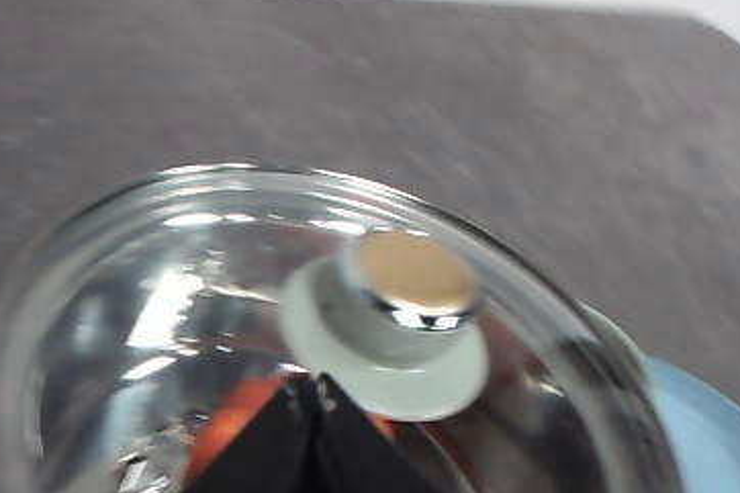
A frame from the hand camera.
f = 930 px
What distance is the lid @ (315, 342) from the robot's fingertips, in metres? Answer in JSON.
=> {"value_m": 0.149}
